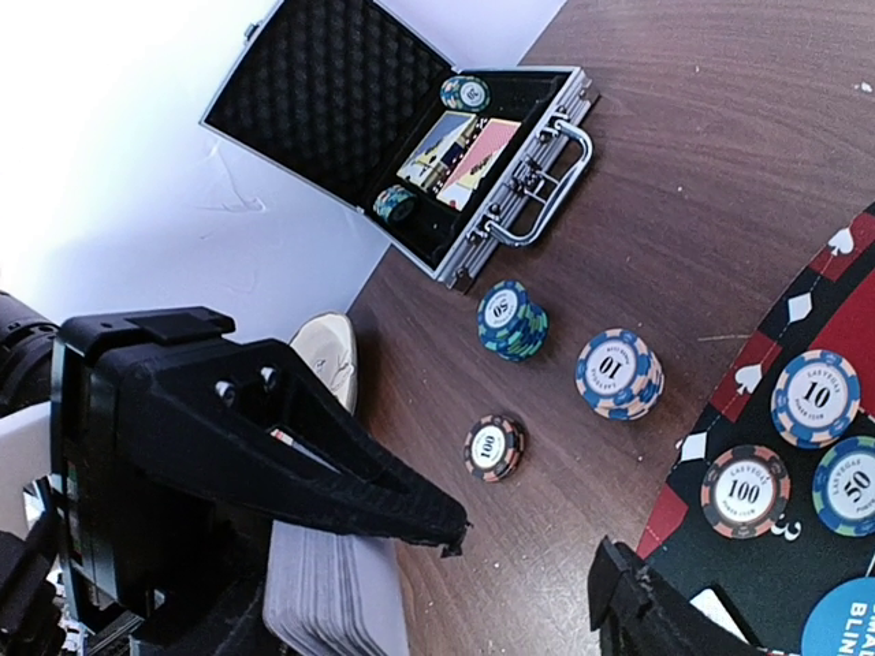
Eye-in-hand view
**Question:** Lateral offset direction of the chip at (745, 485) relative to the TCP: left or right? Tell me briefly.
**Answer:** Confirmed: right.

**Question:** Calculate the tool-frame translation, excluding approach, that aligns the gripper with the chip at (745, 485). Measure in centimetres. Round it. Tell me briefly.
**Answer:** Shift 12 cm right and 4 cm down.

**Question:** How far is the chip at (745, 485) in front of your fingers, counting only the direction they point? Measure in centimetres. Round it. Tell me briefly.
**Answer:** I'd say 6 cm.

